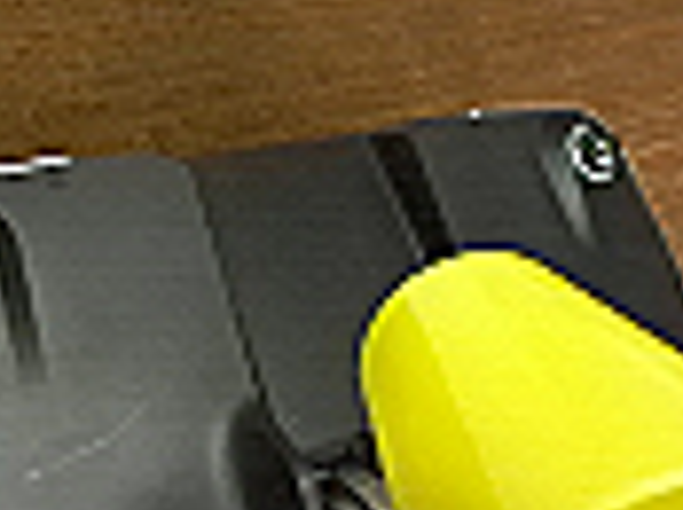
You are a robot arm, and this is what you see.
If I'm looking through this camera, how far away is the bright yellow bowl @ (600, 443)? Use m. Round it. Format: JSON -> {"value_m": 0.13}
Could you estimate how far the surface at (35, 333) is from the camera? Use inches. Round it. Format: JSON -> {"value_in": 17}
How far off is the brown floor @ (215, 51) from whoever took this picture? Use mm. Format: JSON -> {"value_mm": 828}
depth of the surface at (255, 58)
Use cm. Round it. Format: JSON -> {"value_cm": 85}
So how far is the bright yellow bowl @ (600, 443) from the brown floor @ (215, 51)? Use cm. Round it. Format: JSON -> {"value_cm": 78}
